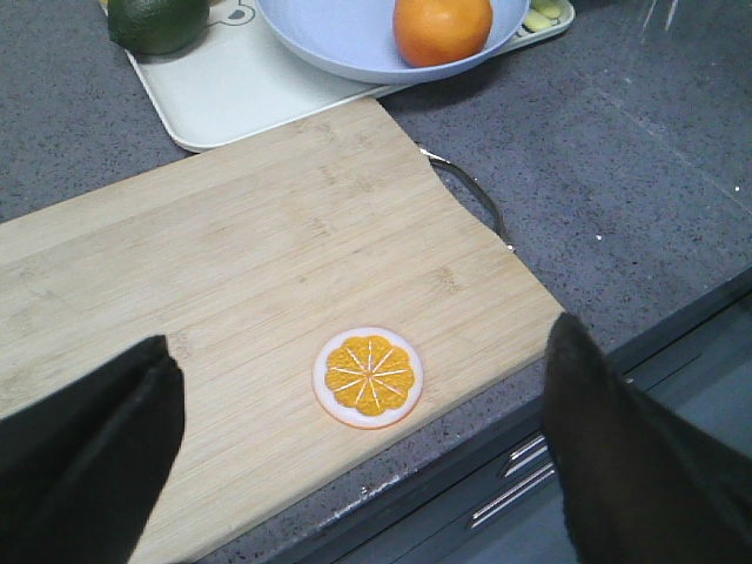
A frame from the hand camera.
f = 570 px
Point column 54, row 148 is 0.0 centimetres above the countertop.
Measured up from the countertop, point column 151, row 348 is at 21.1 centimetres.
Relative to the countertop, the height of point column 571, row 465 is 19.9 centimetres.
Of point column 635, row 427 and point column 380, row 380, point column 635, row 427 is higher.
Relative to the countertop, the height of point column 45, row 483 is 22.5 centimetres.
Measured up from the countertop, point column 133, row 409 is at 21.4 centimetres.
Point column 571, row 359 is 20.8 centimetres above the countertop.
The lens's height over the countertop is 29.7 centimetres.
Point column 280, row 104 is 0.0 centimetres above the countertop.
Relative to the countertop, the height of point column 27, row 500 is 22.7 centimetres.
